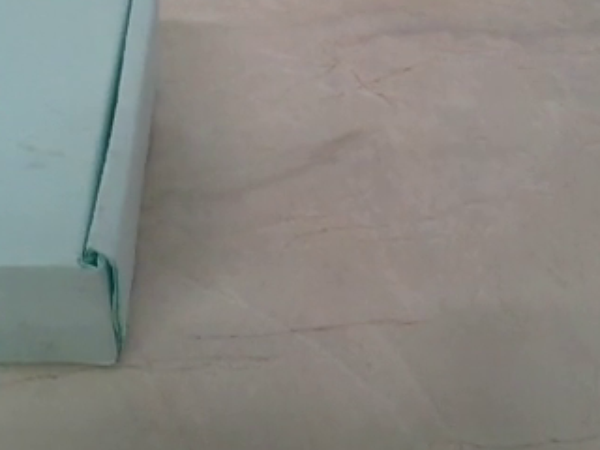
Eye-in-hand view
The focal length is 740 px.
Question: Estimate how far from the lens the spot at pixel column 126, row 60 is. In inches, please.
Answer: Looks like 7.5 in.

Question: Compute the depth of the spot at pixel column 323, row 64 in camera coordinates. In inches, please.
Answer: Looks like 10.2 in.

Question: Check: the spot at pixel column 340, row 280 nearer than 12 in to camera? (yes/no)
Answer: yes

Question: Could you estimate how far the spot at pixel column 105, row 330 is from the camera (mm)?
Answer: The spot at pixel column 105, row 330 sits about 169 mm away.

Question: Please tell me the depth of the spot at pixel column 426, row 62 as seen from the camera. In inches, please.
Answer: That's 10.4 in.

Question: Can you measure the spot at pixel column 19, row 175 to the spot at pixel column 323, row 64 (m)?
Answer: That's roughly 0.128 m.

